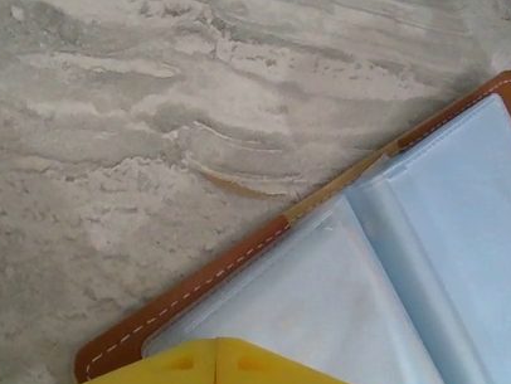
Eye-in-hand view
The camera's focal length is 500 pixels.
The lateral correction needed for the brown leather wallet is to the left.
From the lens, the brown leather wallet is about 10 cm away.
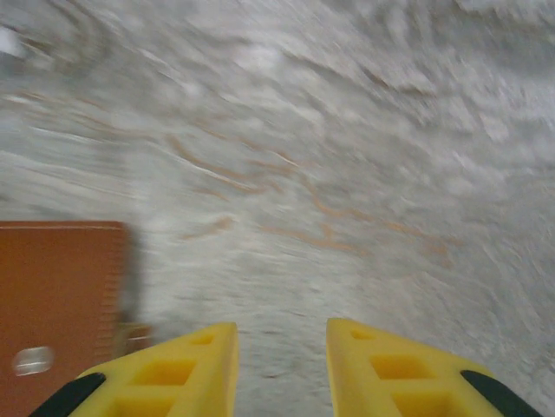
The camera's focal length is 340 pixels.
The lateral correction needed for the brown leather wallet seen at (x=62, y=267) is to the left.
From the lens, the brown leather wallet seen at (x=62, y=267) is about 14 cm away.
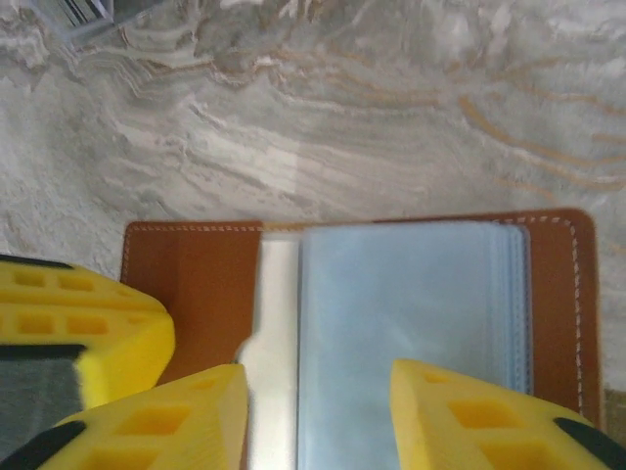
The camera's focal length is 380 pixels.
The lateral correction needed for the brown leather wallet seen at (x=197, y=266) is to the left.
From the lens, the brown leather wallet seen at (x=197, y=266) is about 15 cm away.
